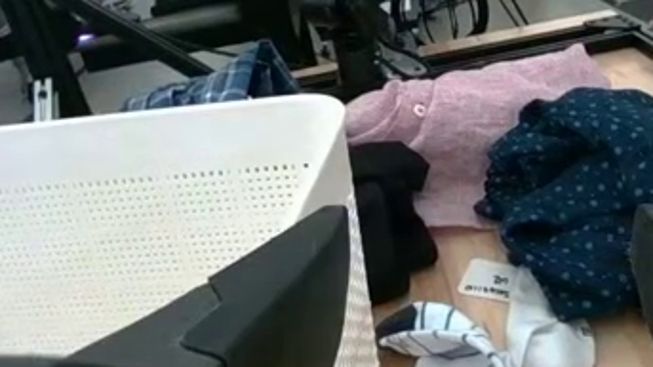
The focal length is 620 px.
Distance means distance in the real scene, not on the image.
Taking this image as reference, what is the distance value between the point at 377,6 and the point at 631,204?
502 millimetres

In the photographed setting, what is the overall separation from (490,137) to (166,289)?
1.096ft

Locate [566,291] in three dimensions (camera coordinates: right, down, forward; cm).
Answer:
(15.4, 7.0, 38.4)

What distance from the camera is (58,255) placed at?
0.953 ft

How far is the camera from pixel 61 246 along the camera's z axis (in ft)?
0.94

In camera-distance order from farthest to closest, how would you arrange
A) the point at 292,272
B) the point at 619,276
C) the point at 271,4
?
the point at 271,4 → the point at 619,276 → the point at 292,272

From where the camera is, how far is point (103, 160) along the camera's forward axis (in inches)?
10.08

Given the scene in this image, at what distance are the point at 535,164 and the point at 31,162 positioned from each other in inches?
12.75

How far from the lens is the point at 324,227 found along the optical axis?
0.09 meters

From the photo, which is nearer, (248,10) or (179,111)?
(179,111)

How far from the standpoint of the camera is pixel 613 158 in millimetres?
395

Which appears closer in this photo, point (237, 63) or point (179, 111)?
point (179, 111)

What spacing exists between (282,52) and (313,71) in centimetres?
34.9

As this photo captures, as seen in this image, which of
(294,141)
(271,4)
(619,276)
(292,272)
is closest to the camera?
(292,272)

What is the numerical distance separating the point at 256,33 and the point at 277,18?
5.3cm

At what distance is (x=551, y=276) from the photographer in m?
0.39

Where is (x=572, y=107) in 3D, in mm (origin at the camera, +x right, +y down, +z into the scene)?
(181, -55, 430)

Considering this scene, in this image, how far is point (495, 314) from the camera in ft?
1.35

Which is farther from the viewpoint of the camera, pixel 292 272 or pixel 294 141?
pixel 294 141

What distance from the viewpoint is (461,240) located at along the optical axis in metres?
0.49

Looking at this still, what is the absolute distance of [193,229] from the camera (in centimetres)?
26.0

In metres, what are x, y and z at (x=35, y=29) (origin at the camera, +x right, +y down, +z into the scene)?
(-0.332, -0.181, 0.766)

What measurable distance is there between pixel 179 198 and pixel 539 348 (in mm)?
239
